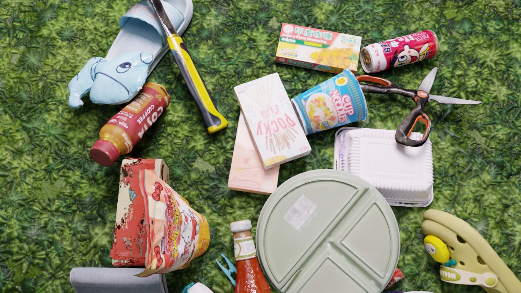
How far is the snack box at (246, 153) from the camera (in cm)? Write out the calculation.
Edges: (241, 113), (229, 188)
Real size ≈ 13.6 cm
Size in the image = √((241 - 229)² + (188 - 113)²) = 76 px
Focal length ≈ 370 px
Depth = focal length × real size / size in the image = 370 × 13.6 / 76 = 66.2 cm
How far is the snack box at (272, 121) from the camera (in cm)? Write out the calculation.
Edges: (255, 79), (288, 161)
Real size ≈ 15.4 cm
Size in the image = √((288 - 255)² + (161 - 79)²) = 88 px
Depth = focal length × real size / size in the image = 370 × 15.4 / 88 = 64.8 cm
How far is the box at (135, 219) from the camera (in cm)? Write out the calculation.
Edges: (146, 158), (133, 266)
Real size ≈ 17.4 cm
Size in the image = √((146 - 133)² + (266 - 158)²) = 109 px
Depth = focal length × real size / size in the image = 370 × 17.4 / 109 = 59.1 cm
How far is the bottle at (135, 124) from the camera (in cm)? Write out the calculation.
Edges: (164, 88), (96, 162)
Real size ≈ 16.8 cm
Size in the image = √((164 - 96)² + (162 - 88)²) = 100 px
Depth = focal length × real size / size in the image = 370 × 16.8 / 100 = 62.2 cm
